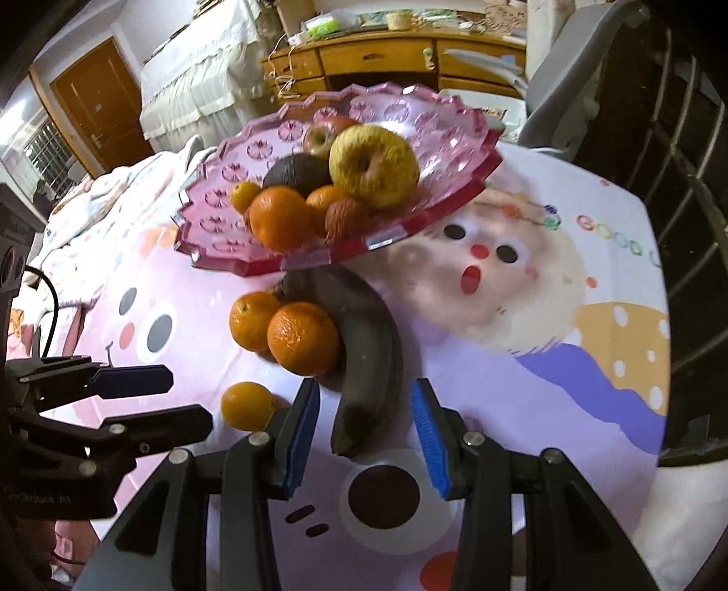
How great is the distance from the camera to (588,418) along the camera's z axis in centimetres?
12.5

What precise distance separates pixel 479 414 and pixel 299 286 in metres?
0.140

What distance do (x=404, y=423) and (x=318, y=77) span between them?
1.347m

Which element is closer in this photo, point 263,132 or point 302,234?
point 302,234

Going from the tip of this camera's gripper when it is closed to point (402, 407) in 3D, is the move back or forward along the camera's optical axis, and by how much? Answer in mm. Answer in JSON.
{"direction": "forward", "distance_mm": 27}

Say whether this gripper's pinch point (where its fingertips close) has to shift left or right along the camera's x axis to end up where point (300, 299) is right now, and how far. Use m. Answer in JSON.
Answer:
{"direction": "left", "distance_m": 0.043}

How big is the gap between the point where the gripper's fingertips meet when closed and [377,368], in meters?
0.017

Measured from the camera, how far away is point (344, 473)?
144 mm

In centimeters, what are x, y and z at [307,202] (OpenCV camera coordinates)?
(-4.1, -7.9, 18.6)

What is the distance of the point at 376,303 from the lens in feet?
0.530

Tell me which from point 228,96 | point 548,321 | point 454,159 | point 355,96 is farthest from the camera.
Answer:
point 228,96

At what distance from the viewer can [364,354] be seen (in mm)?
148

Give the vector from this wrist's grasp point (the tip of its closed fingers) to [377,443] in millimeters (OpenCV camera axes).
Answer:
(6, 39, 20)

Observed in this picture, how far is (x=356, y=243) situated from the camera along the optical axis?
0.128 metres

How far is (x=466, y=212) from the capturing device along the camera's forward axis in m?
0.217

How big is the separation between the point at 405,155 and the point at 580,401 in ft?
0.683

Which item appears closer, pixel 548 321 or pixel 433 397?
pixel 433 397

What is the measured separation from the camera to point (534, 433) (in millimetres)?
132

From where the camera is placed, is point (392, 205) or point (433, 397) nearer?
point (433, 397)

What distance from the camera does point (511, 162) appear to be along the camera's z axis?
0.793 feet

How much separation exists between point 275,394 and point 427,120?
280 millimetres

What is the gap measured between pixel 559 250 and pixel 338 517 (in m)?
0.251

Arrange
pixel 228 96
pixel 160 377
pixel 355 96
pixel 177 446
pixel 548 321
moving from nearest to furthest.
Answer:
pixel 177 446 → pixel 160 377 → pixel 548 321 → pixel 355 96 → pixel 228 96

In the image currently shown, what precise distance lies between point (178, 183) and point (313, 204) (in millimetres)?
777

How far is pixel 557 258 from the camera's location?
0.593ft

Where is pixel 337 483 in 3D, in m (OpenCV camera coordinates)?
(-0.016, 0.100, 0.141)

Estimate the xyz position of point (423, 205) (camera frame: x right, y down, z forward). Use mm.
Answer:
(42, -76, 184)
